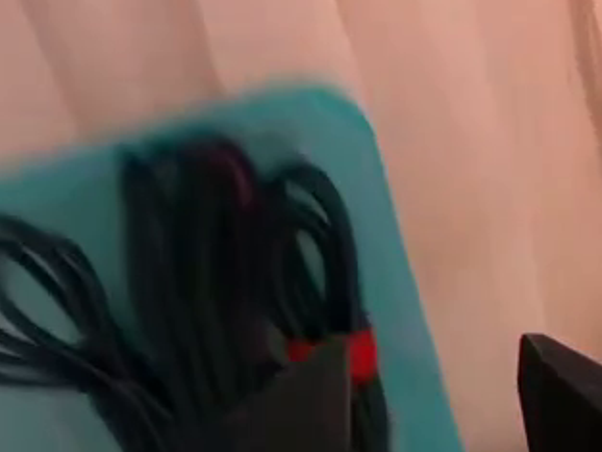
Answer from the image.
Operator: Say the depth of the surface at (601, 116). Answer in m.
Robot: About 0.222 m
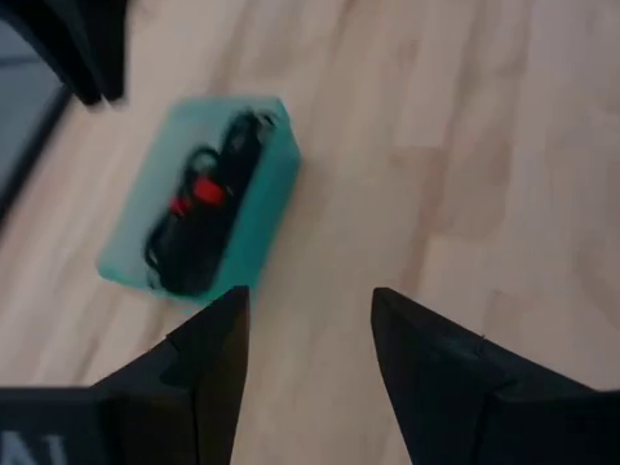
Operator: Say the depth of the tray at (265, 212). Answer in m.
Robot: About 0.371 m
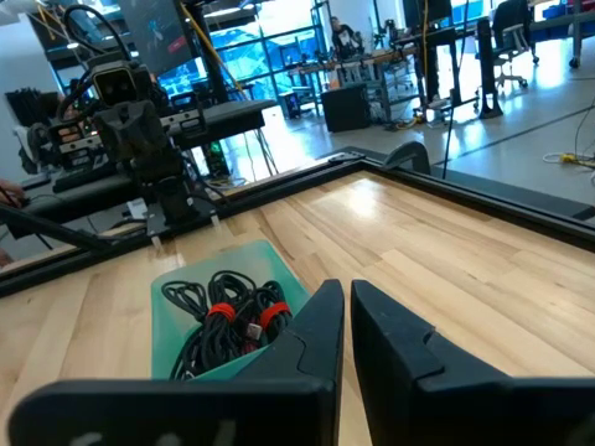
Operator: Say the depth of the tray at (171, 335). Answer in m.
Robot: About 0.348 m
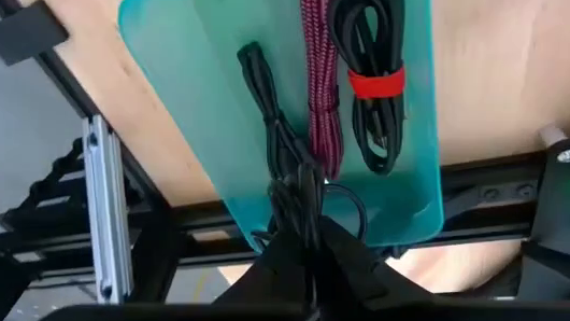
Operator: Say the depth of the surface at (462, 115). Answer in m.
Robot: About 0.224 m
